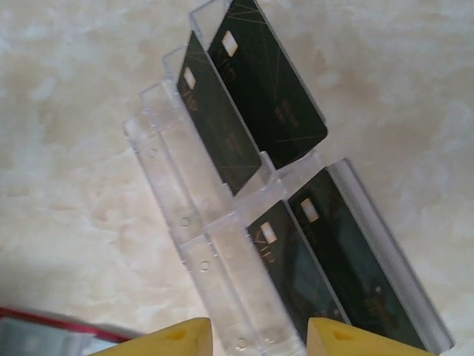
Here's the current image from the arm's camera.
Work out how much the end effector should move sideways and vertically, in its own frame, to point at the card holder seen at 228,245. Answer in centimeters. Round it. left: 2 centimeters; down: 7 centimeters
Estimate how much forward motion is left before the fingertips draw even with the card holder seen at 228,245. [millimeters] 149 millimeters
